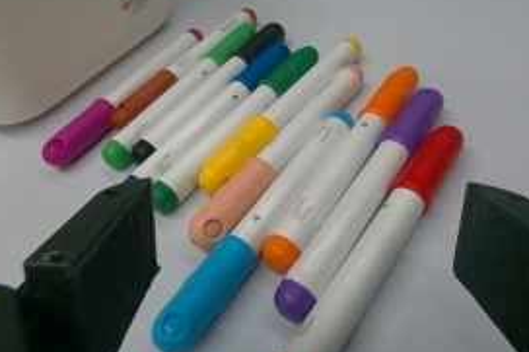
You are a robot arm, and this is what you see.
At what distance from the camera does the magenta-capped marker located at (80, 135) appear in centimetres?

23.7 cm

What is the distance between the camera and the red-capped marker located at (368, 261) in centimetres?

15.8 cm

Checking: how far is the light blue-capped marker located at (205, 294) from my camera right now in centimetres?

15.5 cm

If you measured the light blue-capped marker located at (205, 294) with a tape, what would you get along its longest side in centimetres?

4.9 cm

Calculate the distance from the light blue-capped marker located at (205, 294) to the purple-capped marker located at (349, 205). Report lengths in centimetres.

6.8 cm

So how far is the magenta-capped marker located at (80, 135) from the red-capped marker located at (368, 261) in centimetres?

17.1 cm

